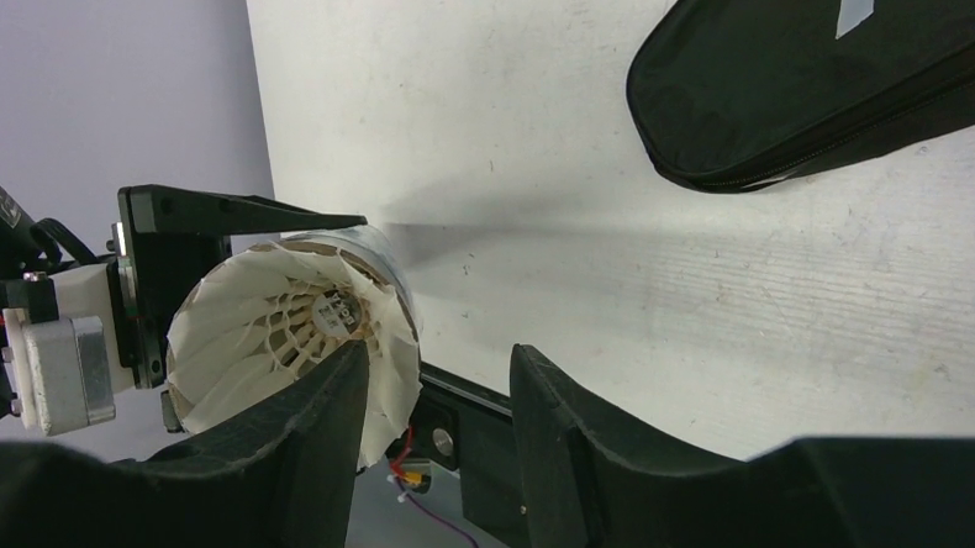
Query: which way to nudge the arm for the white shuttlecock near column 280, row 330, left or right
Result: left
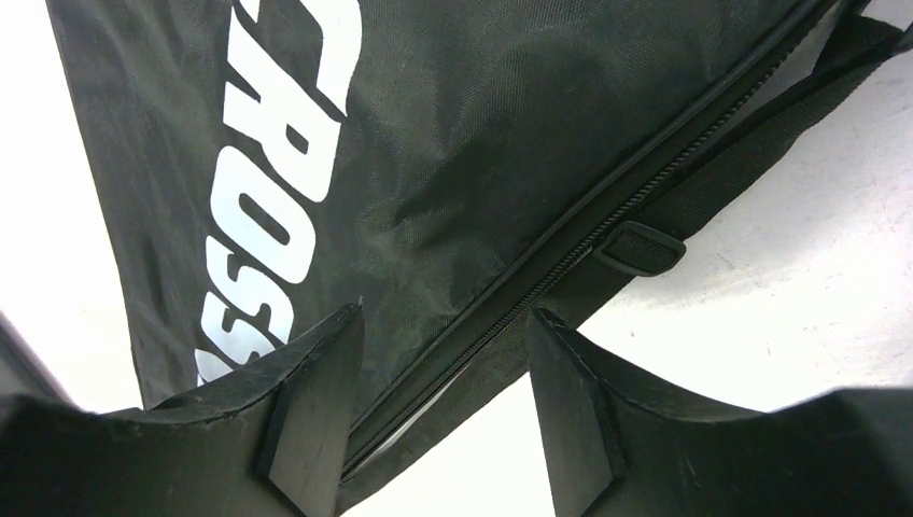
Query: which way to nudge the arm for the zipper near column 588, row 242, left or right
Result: right
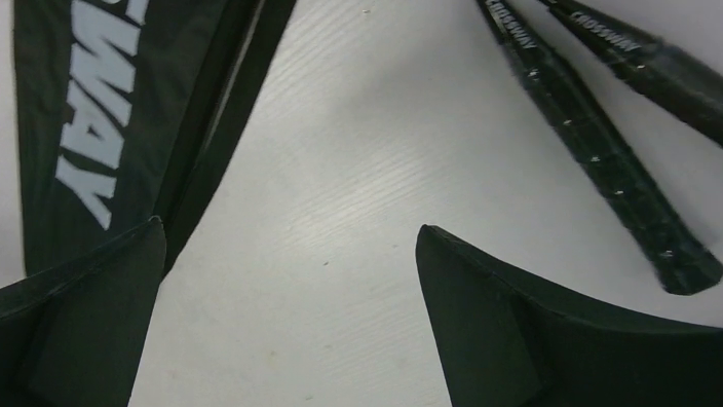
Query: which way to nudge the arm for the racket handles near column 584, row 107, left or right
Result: right
